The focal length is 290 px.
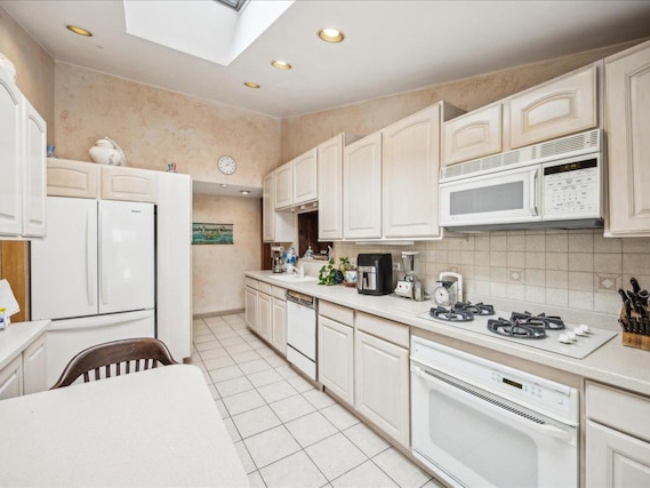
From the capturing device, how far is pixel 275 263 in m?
4.34

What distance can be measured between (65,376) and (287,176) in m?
2.99

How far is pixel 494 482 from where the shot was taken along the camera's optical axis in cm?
139

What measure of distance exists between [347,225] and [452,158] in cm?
115

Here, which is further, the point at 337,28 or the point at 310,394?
the point at 310,394

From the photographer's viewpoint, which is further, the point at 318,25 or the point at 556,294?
the point at 318,25

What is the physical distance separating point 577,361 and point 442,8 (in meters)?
1.94

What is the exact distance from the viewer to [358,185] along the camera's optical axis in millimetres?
2690

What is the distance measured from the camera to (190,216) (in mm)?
3211

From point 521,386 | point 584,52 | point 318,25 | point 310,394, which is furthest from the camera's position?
point 310,394

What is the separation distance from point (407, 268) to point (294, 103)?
2.62m

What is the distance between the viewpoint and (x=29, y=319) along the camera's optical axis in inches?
97.5

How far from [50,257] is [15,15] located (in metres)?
1.98

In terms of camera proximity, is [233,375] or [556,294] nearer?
[556,294]

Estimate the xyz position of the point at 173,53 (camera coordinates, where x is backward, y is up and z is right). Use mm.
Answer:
(-2827, 1854, -1478)

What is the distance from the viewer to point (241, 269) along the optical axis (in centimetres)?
519

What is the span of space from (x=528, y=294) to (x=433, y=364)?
81 centimetres

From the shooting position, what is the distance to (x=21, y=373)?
60.8 inches

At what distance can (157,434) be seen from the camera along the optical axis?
911 mm

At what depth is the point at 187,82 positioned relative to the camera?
11.4 ft

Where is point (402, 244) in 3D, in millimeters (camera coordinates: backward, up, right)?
(-2577, 0, 684)

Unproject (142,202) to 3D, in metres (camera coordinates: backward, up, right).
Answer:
(-2.96, 0.42, -1.86)

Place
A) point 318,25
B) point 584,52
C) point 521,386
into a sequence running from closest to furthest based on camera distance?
point 521,386, point 584,52, point 318,25
